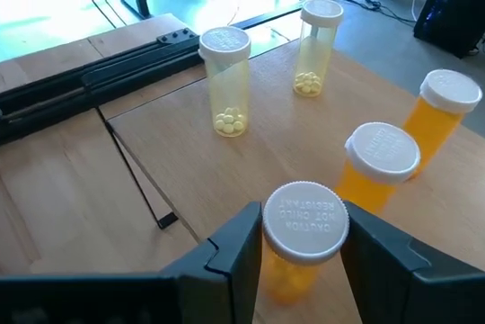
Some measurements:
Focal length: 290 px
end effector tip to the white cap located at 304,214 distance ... 2 cm
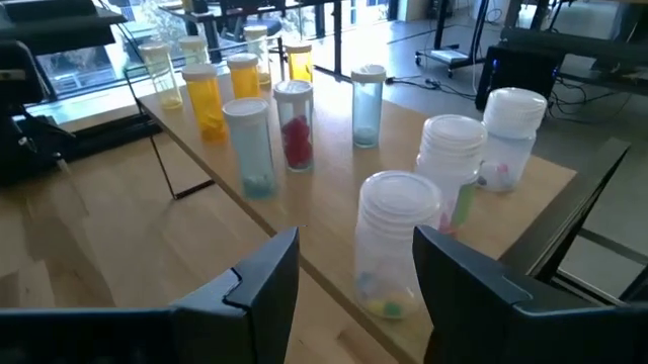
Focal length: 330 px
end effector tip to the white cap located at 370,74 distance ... 16 cm
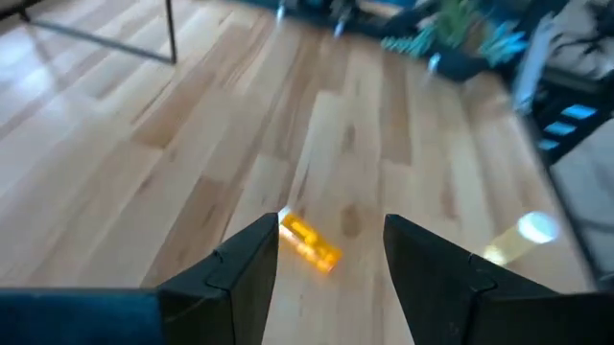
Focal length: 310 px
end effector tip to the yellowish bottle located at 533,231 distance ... 24 cm
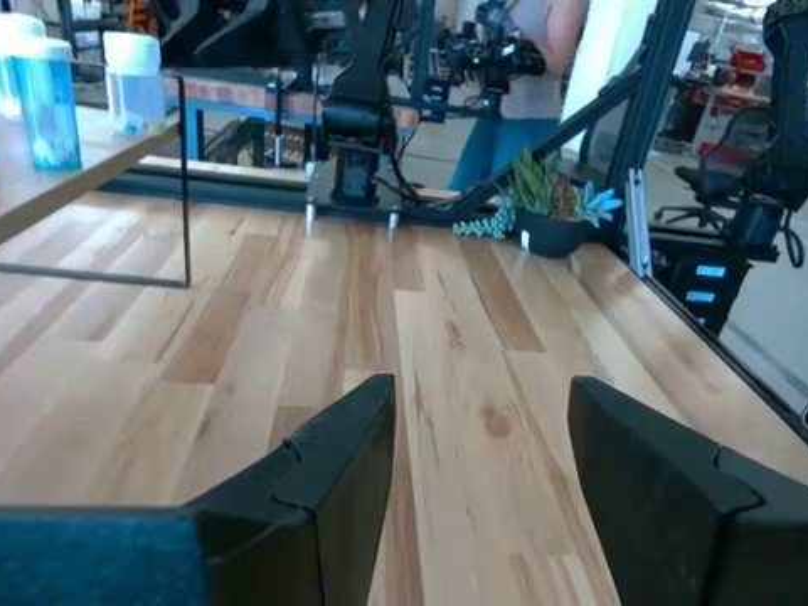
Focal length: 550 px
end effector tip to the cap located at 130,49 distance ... 39 cm
